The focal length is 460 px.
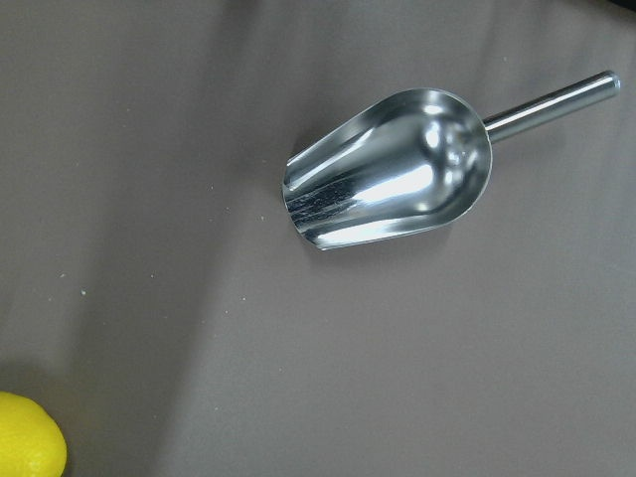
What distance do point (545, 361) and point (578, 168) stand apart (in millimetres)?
154

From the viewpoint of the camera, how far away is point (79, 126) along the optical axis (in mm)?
336

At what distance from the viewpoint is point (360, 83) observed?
0.348m

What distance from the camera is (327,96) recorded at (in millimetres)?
347

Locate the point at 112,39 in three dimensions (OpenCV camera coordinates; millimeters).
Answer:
(-151, -145, 335)

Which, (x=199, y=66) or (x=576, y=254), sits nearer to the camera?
(x=199, y=66)

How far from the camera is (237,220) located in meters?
0.345

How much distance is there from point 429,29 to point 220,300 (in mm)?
260

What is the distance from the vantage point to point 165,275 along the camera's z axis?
13.49 inches

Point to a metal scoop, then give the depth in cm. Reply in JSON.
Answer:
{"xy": [388, 190], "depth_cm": 33.3}

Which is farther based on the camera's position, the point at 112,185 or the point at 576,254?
the point at 576,254

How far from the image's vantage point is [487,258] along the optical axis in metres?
0.358

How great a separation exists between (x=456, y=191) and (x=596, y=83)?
124 millimetres

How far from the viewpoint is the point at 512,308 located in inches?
14.15

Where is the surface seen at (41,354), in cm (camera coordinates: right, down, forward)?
(-20.5, 8.7, 33.9)

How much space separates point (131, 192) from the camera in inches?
13.36

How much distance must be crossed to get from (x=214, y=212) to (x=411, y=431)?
0.228 metres
